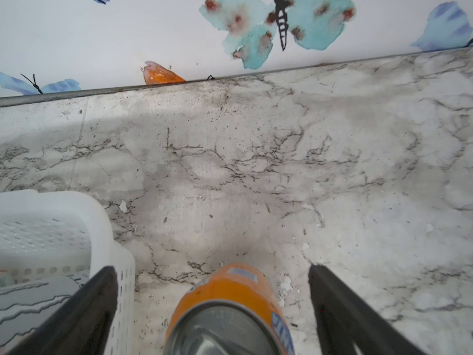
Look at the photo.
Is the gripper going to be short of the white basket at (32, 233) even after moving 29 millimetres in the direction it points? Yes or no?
yes
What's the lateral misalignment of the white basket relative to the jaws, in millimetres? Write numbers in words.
one hundred forty-five millimetres left
